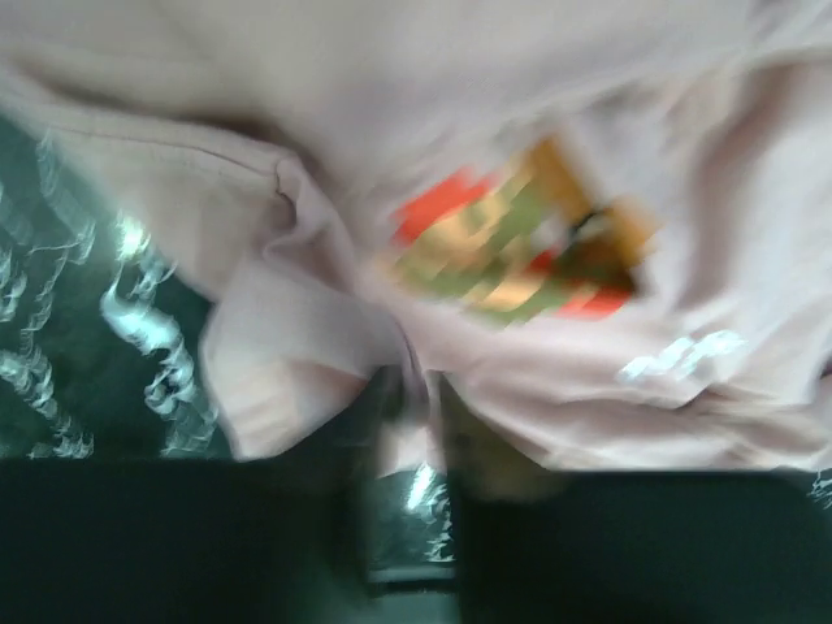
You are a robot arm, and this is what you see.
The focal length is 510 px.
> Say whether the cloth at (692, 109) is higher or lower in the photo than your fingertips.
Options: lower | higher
higher
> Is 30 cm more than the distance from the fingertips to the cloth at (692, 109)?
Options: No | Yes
Yes
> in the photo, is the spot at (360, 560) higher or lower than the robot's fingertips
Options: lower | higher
lower
